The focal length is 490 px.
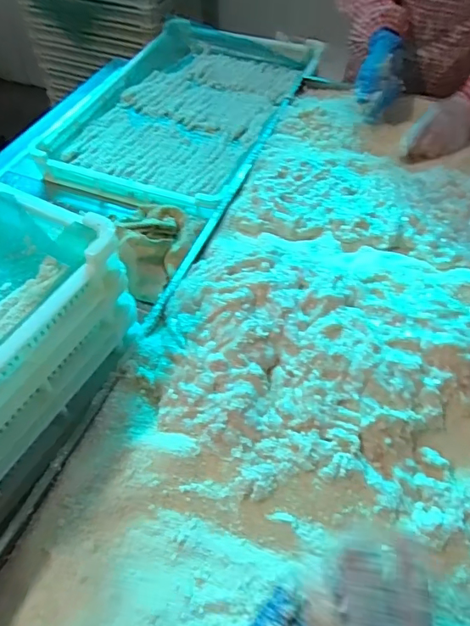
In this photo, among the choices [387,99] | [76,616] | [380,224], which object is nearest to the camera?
[76,616]

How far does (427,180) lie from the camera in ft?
2.47

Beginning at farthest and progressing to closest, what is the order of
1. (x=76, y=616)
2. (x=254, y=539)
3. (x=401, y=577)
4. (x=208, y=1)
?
(x=208, y=1), (x=254, y=539), (x=76, y=616), (x=401, y=577)

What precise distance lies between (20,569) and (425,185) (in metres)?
0.71

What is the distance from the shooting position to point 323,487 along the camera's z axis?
49.7 centimetres

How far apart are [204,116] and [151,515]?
792 millimetres

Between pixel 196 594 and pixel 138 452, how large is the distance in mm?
147

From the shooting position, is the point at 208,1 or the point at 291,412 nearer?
the point at 291,412

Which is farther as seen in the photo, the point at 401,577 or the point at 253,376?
the point at 253,376

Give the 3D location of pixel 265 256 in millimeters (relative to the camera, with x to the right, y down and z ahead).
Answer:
(41, -75, 649)

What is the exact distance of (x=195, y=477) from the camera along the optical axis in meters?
0.51

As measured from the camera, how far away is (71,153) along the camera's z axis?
931mm

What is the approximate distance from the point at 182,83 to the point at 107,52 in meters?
1.11

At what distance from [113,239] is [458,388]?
15.44 inches

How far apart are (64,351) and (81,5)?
184.8 cm

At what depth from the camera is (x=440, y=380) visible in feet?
1.72

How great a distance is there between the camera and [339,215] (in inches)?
27.47

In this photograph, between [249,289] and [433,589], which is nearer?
[433,589]

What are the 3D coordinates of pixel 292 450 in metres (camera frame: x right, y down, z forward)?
(0.060, 0.143, 0.509)

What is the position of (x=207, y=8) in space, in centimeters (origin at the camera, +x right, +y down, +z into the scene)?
(-11.3, -124.8, 200.2)

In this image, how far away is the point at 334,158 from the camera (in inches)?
31.97

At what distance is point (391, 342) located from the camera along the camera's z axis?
0.55 m

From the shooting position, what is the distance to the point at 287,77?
1.09 meters
